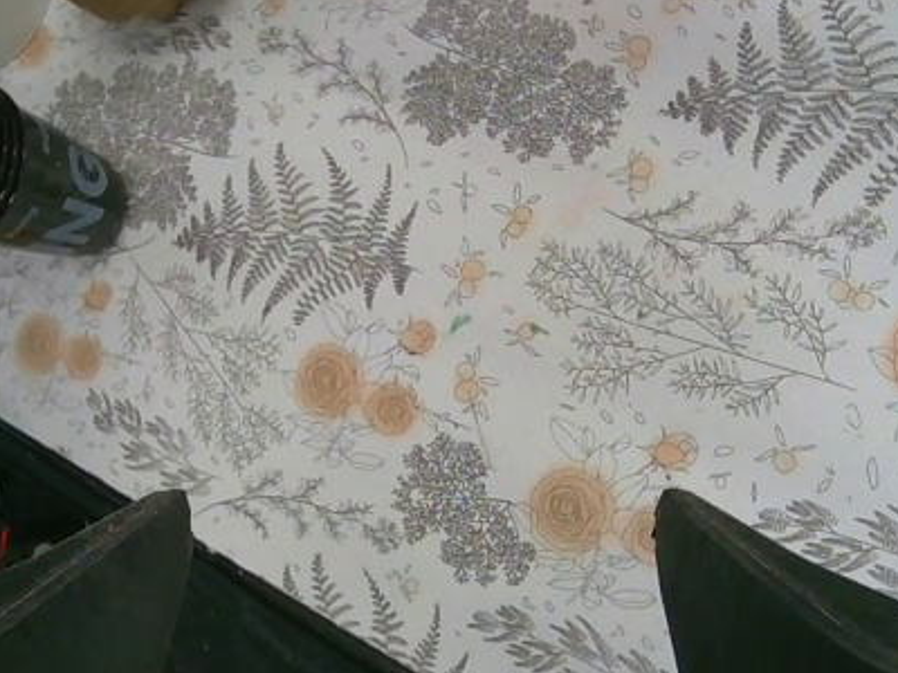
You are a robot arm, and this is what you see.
Which direction, right or left, do you sweep the lidless black cup at (x=1, y=176) to get it farther from the gripper, as the camera sees it?
=> left
The lidless black cup at (x=1, y=176) would fall on which page of a book spread, right or left, if the image is printed mirrored?
=> right
